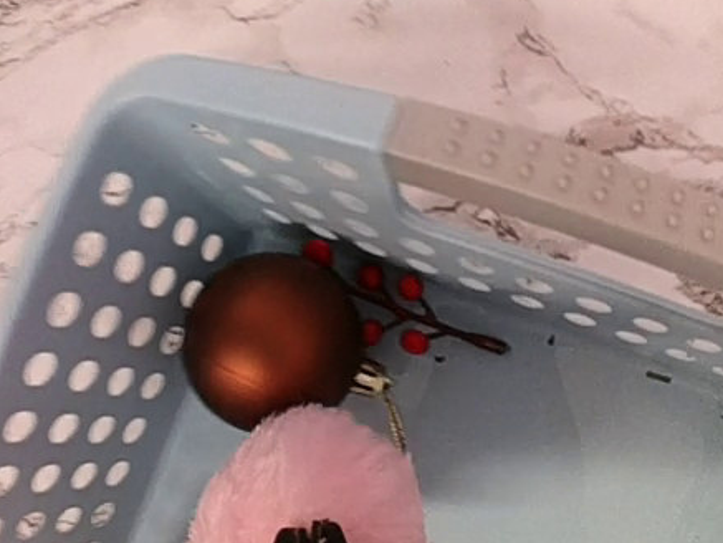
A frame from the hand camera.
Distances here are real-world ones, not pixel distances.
measured distance the spot at pixel <242, 389> to the spot at pixel <265, 168>:
5.3 cm
measured distance the spot at pixel <626, 328> to the spot at pixel <631, 184>:
5.7 cm
measured distance the spot at pixel <545, 361> to the spot at pixel <363, 227>:
6.8 cm
range to the spot at pixel <242, 389>:
13.4 cm
